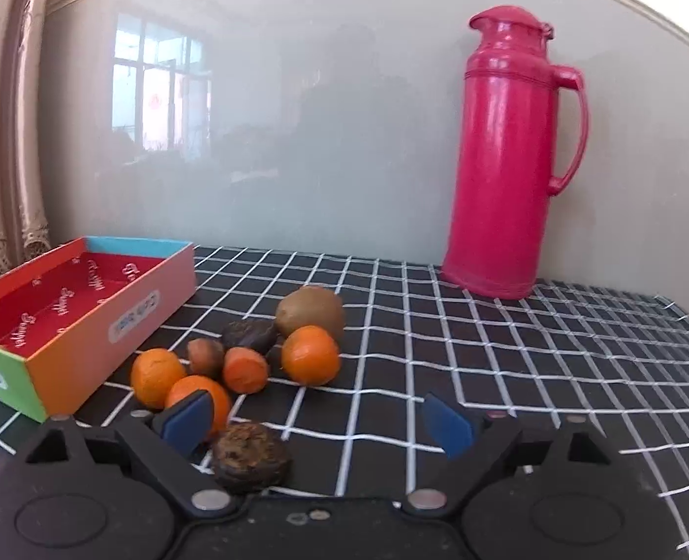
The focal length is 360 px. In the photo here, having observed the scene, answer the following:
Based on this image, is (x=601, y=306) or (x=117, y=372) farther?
(x=601, y=306)

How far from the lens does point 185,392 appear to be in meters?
0.188

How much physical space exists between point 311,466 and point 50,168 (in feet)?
2.604

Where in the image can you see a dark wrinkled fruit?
(253,458)

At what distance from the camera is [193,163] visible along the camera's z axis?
0.546 m

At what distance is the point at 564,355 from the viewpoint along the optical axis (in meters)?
0.315

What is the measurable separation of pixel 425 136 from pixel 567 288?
31.5cm

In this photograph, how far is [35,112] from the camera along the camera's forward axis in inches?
18.50

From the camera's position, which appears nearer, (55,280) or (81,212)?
(55,280)

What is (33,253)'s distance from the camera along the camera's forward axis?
546 mm

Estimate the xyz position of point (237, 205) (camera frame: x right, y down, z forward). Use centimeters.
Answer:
(-16.9, -12.2, 56.2)

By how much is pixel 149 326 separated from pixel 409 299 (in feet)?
0.901

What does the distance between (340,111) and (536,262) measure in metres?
0.345

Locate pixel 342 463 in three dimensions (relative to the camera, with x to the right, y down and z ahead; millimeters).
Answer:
(0, 104, 191)

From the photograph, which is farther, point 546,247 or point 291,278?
point 546,247

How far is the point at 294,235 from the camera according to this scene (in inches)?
22.39

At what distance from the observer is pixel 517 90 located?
358 millimetres

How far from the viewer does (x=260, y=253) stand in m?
0.524
